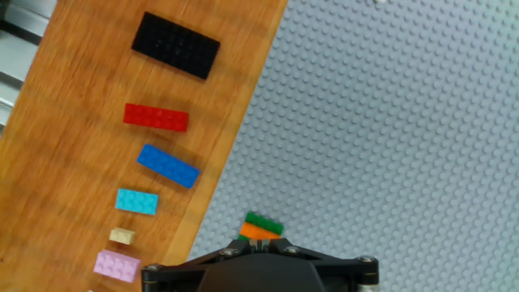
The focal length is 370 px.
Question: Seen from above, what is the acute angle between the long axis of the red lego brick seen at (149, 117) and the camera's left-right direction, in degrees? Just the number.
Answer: 9

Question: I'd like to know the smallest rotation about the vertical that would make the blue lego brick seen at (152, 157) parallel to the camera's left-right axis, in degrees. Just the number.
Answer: 27

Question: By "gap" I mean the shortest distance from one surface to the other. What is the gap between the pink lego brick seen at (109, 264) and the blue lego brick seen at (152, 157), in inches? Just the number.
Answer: 2.8

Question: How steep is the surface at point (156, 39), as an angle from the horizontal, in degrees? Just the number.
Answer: 2

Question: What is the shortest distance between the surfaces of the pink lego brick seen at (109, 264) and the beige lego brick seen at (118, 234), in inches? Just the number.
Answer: 0.4

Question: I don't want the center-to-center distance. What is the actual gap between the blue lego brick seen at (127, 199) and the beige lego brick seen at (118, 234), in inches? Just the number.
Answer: 0.6

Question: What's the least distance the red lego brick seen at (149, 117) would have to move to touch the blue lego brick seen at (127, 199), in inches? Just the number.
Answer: 2.1

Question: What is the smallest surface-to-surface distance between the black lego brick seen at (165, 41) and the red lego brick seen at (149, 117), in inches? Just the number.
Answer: 1.2

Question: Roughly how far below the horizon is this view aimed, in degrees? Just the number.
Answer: 87

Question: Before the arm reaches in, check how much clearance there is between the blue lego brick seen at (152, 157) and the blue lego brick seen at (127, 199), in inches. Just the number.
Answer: 0.7

